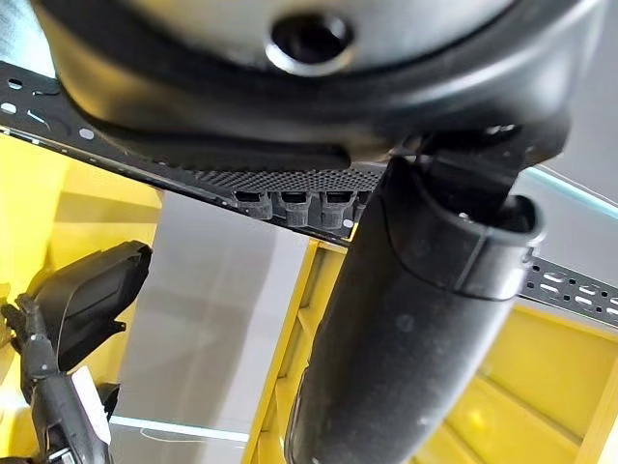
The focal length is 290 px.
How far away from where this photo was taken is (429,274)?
6.0 cm

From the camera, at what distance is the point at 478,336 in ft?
0.212

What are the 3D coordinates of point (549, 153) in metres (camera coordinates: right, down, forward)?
(0.044, -0.017, 0.056)

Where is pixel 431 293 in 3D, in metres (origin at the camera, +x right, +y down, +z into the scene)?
(0.023, 0.010, 0.062)

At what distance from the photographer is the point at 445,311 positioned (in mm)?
63

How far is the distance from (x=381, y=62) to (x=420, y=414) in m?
0.079

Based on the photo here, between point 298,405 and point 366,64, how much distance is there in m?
0.098

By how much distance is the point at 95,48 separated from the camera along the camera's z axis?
0.044 m

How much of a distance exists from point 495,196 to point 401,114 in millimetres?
26

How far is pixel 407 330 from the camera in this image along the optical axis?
6.6 cm

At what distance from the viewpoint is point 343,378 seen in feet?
0.254

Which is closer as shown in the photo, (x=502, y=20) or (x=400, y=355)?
(x=502, y=20)

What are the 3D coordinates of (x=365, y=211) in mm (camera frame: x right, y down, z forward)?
(10, -8, 71)

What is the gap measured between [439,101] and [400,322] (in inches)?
1.76

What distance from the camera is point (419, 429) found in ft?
0.254

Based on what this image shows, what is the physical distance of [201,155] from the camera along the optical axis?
0.060m

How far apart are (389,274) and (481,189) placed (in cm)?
2.5

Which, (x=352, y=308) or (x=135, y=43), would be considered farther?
(x=352, y=308)

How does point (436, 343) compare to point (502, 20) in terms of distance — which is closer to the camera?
point (502, 20)

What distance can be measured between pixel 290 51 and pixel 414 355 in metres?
0.066

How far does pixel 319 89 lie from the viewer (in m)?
0.048
